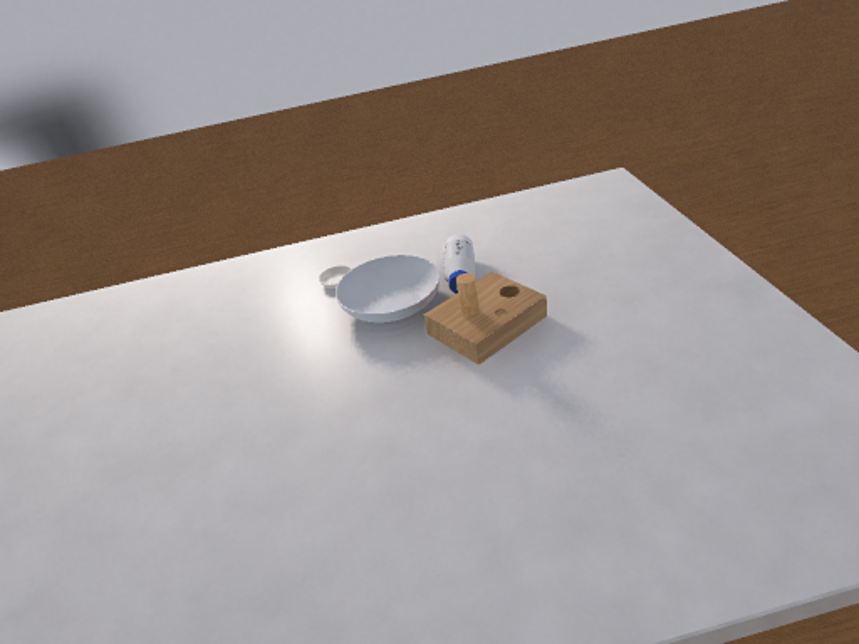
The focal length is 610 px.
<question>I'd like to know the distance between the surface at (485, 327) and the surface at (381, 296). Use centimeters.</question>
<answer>19.8cm</answer>
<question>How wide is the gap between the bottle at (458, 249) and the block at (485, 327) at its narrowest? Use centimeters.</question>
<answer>1.2cm</answer>
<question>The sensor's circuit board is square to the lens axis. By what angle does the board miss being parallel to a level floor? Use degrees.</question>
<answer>54°</answer>
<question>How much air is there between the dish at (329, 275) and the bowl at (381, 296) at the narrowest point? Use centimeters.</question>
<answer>2.5cm</answer>
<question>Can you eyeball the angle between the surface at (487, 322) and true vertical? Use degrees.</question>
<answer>88°</answer>
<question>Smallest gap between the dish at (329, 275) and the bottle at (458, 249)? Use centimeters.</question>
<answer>13.7cm</answer>
